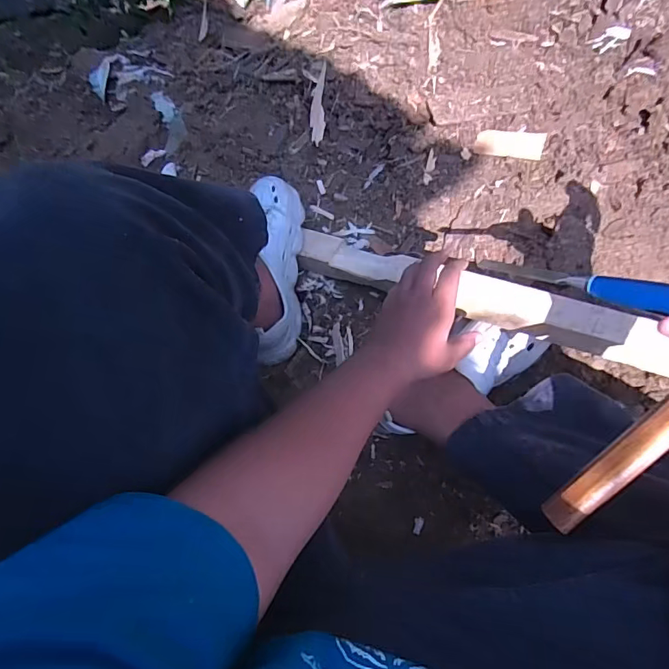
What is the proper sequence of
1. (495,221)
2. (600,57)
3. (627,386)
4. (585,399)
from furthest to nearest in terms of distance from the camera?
(600,57), (495,221), (627,386), (585,399)

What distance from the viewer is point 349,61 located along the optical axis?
892 mm

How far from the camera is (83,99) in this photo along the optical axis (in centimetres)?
166.6

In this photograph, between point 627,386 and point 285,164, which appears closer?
point 627,386

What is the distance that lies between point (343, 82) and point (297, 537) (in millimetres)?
835

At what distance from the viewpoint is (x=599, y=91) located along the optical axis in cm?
72.6

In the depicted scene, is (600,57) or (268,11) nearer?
(600,57)

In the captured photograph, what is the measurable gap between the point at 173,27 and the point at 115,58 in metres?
0.221

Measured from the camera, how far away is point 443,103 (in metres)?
0.744

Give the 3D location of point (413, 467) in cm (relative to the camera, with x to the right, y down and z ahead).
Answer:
(10.9, 18.2, 65.2)

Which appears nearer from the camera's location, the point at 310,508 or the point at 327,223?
the point at 310,508

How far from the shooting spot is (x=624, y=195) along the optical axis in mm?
655

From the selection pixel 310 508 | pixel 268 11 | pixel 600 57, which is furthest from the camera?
pixel 268 11

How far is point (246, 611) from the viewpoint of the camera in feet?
0.806

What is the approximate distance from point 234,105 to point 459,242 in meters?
0.646

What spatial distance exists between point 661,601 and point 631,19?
85.4 centimetres

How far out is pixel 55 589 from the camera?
206 mm

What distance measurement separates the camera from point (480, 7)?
0.822 meters

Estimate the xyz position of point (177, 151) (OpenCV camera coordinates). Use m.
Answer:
(-0.337, -0.395, 1.020)

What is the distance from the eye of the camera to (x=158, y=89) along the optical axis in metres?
1.286

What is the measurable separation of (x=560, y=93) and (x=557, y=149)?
99 millimetres

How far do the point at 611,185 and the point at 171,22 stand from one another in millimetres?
1604

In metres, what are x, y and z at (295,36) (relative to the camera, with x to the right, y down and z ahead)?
(-0.089, -0.683, 1.087)
